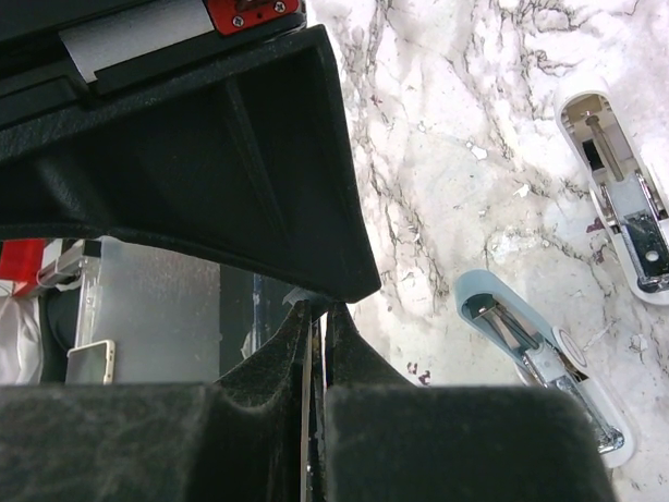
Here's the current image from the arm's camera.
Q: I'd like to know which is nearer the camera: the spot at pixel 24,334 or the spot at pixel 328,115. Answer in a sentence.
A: Comparing the spot at pixel 24,334 and the spot at pixel 328,115, the smaller distance from the camera belongs to the spot at pixel 328,115.
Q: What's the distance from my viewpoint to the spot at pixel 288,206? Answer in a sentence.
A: In this image, the depth of the spot at pixel 288,206 is roughly 11.0 cm.
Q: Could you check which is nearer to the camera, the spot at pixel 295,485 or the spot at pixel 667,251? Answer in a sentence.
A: Comparing the spot at pixel 295,485 and the spot at pixel 667,251, the smaller distance from the camera belongs to the spot at pixel 295,485.
